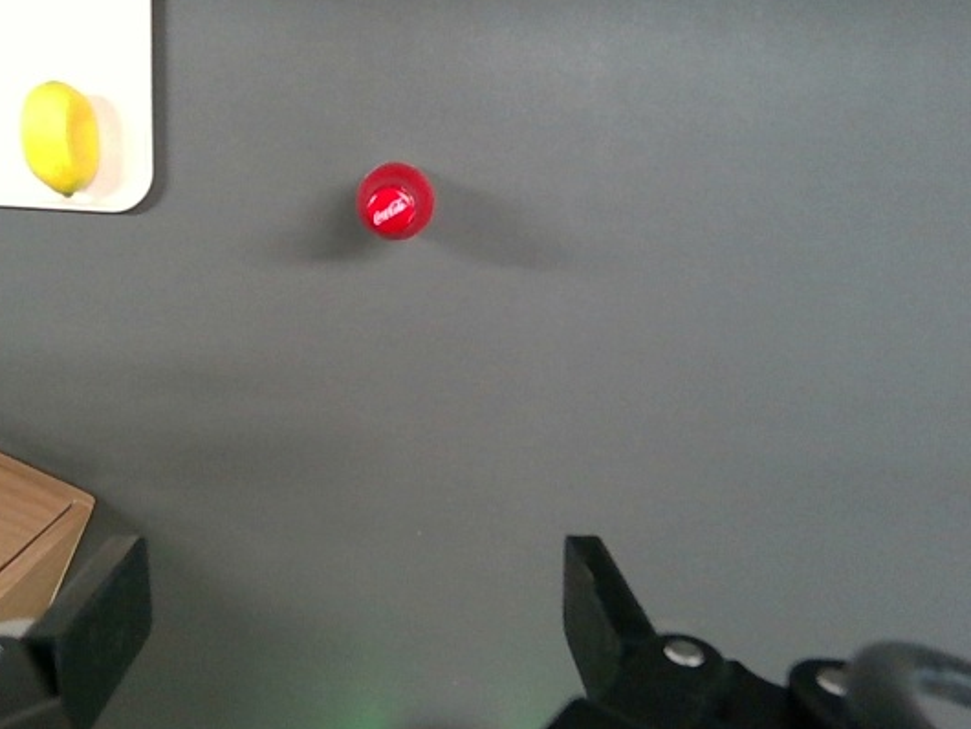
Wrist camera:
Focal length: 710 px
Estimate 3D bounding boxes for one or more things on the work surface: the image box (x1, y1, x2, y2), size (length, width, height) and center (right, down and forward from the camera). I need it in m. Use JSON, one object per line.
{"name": "red bottle", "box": [357, 163, 436, 240], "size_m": [0.048, 0.046, 0.137], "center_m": [-0.062, -0.118, 0.491]}

